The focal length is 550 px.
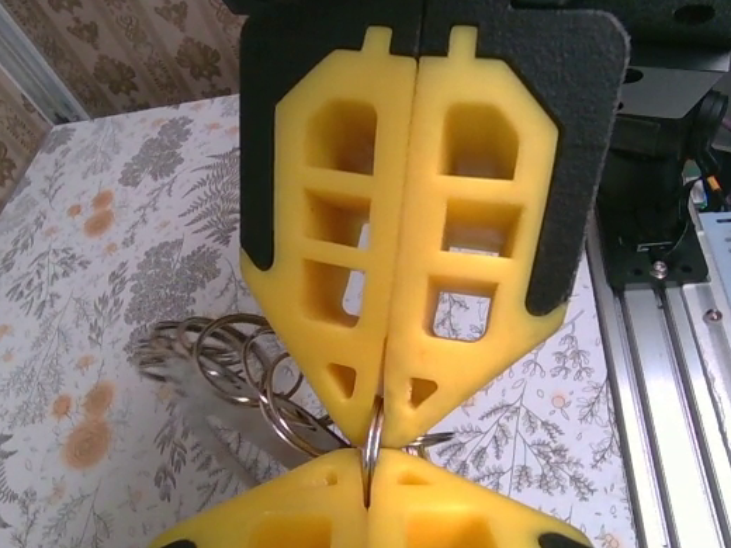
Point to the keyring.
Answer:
(374, 447)

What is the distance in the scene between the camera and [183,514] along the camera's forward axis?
1.366 ft

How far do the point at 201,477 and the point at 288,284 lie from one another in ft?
1.306

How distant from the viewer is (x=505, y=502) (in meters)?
0.072

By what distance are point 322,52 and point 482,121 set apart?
24mm

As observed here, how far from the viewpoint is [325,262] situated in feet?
0.275

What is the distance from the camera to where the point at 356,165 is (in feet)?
0.313

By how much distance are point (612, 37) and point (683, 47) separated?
0.046 meters

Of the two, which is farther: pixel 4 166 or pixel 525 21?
pixel 4 166

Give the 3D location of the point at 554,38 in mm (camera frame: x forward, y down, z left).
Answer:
(69, -30, -24)

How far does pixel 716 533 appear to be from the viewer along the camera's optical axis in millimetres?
332

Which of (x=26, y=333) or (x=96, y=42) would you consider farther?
(x=96, y=42)

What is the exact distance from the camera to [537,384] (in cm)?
41.1

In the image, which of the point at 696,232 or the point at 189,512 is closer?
the point at 189,512

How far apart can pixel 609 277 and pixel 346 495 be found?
0.419 metres

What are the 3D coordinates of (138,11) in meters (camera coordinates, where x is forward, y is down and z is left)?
(0.725, -0.352, 0.305)

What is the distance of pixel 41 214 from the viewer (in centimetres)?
69.0

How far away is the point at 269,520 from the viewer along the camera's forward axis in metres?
0.071
